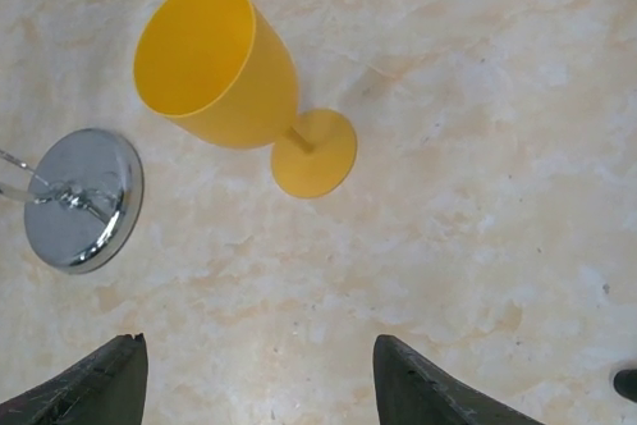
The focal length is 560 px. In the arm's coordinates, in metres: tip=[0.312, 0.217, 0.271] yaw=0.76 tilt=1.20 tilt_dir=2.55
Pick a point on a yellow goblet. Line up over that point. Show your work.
Yellow goblet: at (215, 71)
Where the gripper would land: (446, 395)
Error right in the image: about -0.103 m
Error up in the image: about 0.200 m
Image right, in the arm's axes = (cos(yaw), sin(yaw)) = (cos(0.76), sin(0.76)) = (0.725, 0.689)
Image up, in the arm's axes = (-sin(yaw), cos(yaw)) = (-0.689, 0.725)
Move = error right * image right + error up * image up = -0.103 * (0.725, 0.689) + 0.200 * (-0.689, 0.725) = (-0.212, 0.074) m
Goal = tip + move = (0.312, 0.217) + (-0.212, 0.074) = (0.100, 0.291) m
Length of the move = sqrt((-0.212)^2 + 0.074^2) = 0.225 m
Already lined up (within 0.02 m)? 0.225 >= 0.02, so no
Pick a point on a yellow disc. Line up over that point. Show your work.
Yellow disc: at (308, 173)
Where the gripper would land: (446, 395)
Error right in the image: about -0.091 m
Error up in the image: about 0.175 m
Image right, in the arm's axes = (cos(yaw), sin(yaw)) = (cos(0.76), sin(0.76)) = (0.725, 0.689)
Image up, in the arm's axes = (-sin(yaw), cos(yaw)) = (-0.689, 0.725)
Move = error right * image right + error up * image up = -0.091 * (0.725, 0.689) + 0.175 * (-0.689, 0.725) = (-0.187, 0.064) m
Goal = tip + move = (0.312, 0.217) + (-0.187, 0.064) = (0.125, 0.281) m
Length of the move = sqrt((-0.187)^2 + 0.064^2) = 0.198 m
Already lined up (within 0.02 m)? 0.198 >= 0.02, so no
